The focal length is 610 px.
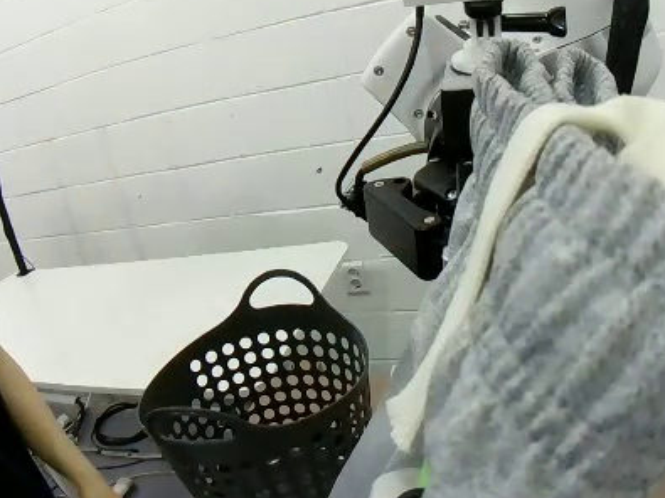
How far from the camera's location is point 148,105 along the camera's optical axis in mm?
1879

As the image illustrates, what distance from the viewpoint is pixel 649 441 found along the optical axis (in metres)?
0.07

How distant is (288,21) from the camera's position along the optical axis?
1.67 meters

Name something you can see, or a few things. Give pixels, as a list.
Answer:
- basket (265, 409)
- bunched pants (583, 320)

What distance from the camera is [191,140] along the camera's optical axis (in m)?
1.88

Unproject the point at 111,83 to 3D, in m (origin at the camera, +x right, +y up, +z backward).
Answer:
(-0.737, 0.543, -1.882)

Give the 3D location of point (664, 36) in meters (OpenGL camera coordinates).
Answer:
(0.888, 0.569, -1.396)

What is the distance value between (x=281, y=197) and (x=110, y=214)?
2.217 ft

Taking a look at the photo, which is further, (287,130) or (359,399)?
(287,130)

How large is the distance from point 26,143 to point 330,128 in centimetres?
119.4

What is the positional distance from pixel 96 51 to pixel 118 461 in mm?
1501

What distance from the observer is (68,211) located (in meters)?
2.13

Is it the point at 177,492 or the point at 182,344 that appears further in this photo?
the point at 177,492

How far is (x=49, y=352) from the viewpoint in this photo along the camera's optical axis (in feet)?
3.90

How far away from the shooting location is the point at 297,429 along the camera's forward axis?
0.51 metres

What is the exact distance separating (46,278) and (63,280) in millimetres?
98

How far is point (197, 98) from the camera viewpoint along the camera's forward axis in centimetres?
182.5

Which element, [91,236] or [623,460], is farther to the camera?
[91,236]
